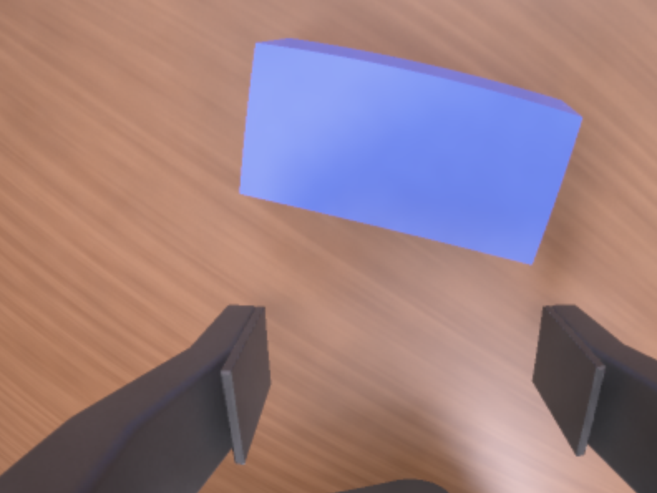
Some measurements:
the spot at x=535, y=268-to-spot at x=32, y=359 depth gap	77 mm
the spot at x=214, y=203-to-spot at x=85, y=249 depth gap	21 mm
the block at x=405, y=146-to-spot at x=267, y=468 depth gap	91 mm
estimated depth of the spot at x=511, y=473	159 mm
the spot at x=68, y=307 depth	176 mm
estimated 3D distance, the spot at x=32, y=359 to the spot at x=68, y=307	53 mm
